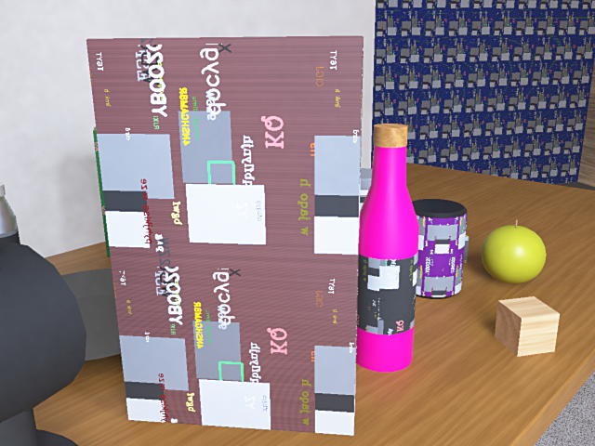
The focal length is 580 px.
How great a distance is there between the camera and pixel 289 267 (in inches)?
16.96

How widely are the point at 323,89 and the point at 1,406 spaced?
0.885 feet

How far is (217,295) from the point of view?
0.445 metres

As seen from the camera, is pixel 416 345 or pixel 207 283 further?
pixel 416 345

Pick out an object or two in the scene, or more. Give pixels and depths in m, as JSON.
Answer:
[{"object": "box", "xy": [233, 225], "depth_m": 0.426}, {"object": "can", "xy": [440, 247], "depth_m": 0.689}, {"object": "bottle", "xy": [387, 258], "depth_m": 0.523}, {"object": "block", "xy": [526, 326], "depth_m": 0.574}]

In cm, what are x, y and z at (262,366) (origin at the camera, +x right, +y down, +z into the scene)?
(-2.7, 11.3, 45.9)

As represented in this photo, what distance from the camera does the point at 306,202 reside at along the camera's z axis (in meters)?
0.414

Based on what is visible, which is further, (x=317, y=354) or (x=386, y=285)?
(x=386, y=285)

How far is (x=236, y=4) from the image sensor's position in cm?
116.3

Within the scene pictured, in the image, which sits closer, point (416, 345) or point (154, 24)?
point (416, 345)

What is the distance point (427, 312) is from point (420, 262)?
0.202 feet

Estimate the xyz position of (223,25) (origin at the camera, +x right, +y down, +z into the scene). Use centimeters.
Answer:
(-14.6, -39.0, 115.0)

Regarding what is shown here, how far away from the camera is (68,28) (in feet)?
3.043

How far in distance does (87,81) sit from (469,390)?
774mm

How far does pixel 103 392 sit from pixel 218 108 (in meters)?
0.293

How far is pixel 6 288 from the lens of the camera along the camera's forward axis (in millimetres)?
327

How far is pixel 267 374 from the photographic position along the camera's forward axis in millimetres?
460

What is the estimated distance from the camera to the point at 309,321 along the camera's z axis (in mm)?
442
